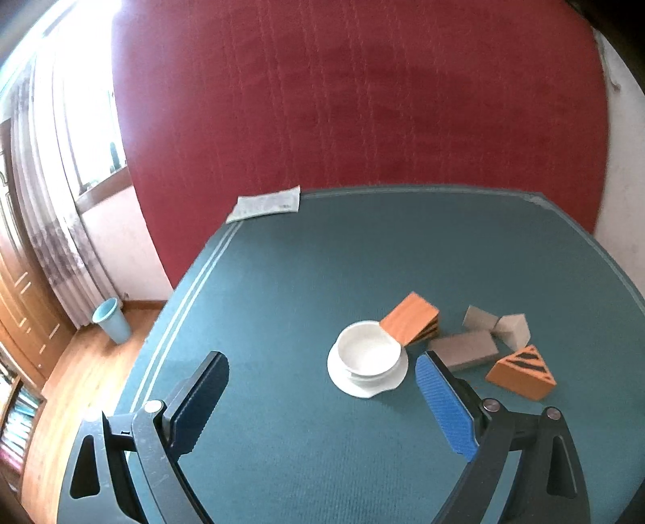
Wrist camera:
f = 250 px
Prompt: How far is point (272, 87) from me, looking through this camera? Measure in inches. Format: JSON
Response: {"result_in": 16.8}

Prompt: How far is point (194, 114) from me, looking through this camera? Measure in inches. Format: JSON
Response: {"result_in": 19.1}

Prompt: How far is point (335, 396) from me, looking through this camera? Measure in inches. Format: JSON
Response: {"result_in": 7.1}

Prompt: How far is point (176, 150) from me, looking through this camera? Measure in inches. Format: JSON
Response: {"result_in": 21.5}

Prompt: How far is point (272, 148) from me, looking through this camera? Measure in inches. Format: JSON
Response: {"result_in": 20.3}

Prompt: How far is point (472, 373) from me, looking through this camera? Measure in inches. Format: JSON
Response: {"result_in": 6.7}

